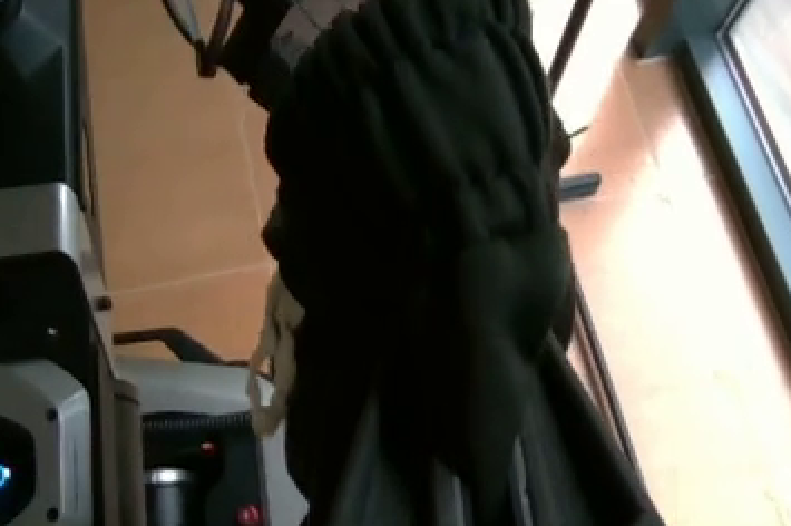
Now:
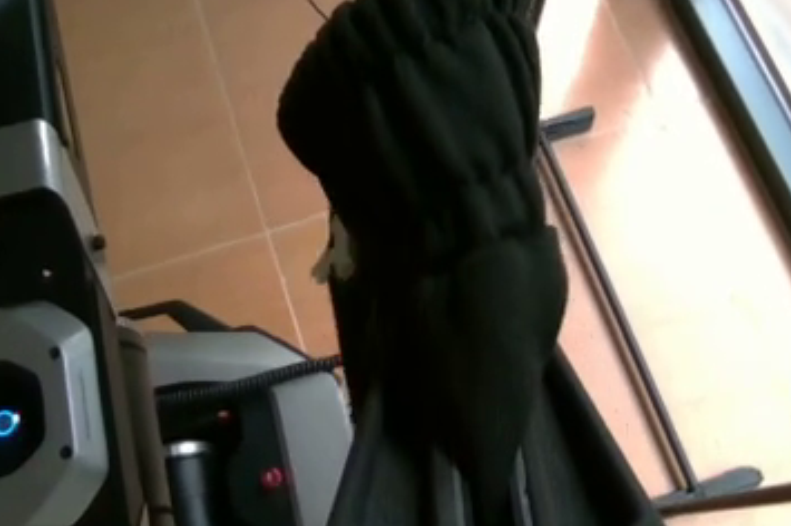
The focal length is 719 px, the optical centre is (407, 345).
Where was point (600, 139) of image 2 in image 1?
[604, 204]
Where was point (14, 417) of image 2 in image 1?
[5, 472]
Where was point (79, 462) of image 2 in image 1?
[64, 524]
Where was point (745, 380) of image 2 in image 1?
[723, 456]
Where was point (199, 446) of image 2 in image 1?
[179, 475]
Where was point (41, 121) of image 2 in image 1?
[62, 185]
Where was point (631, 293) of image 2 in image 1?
[620, 359]
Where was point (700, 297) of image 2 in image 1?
[687, 370]
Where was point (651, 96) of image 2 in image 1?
[657, 167]
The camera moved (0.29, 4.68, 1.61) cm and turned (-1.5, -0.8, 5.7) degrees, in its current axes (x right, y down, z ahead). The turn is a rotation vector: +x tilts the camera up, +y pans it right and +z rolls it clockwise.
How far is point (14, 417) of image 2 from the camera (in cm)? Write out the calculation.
Match in image 1: (5, 472)
Lens distortion: small
Corrected for the turn = (5, 472) rotated by (1.5, 0.8, -5.7) degrees = (33, 490)
Parallax in y = 490 - 417 = 73 px
Pixels from centre = 490 - 345 = 145 px
Depth = (focal length * move down - pixels from centre * move ahead) / parallax = (719 * 4.68 - 145 * 1.61) / 73 = (3364.92 - 233.45) / 73 = 3131.47 / 73 = 42.9 cm
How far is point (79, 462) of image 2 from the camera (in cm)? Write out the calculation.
Match in image 1: (64, 524)
Lens distortion: small
Corrected for the turn = (64, 524) rotated by (1.5, 0.8, -5.7) degrees = (97, 535)
Parallax in y = 535 - 462 = 73 px
Pixels from centre = 535 - 345 = 190 px
Depth = (focal length * move down - pixels from centre * move ahead) / parallax = (719 * 4.68 - 190 * 1.61) / 73 = (3364.92 - 305.9) / 73 = 3059.02 / 73 = 41.9 cm
